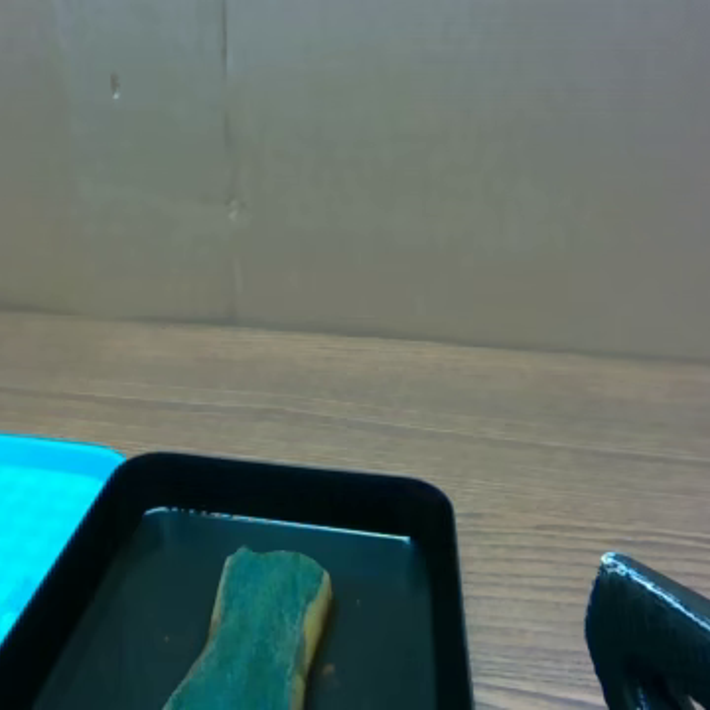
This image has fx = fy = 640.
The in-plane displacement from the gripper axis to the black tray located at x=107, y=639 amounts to 80 mm to the left and 173 mm down.
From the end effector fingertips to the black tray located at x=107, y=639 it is 237 mm.
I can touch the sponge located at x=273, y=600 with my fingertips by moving 3 mm to the left, 149 mm down and 143 mm forward.
